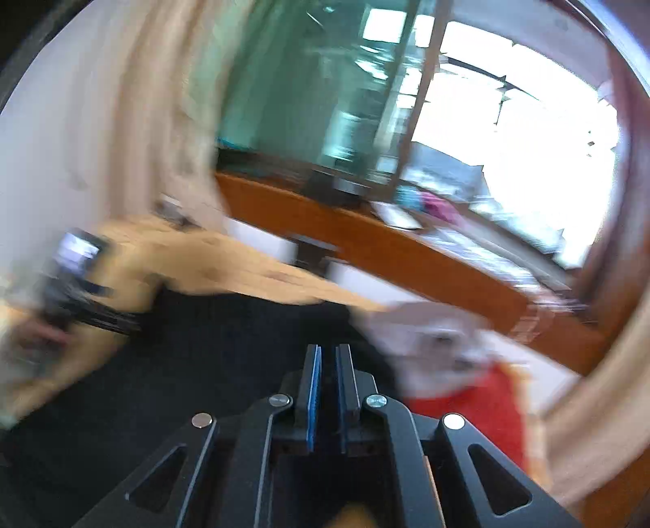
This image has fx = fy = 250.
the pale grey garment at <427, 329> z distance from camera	330mm
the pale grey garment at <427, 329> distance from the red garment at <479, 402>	129mm
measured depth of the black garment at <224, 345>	290mm
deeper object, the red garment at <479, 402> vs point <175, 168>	point <175, 168>
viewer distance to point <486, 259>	440mm
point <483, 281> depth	424mm
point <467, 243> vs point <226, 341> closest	point <226, 341>
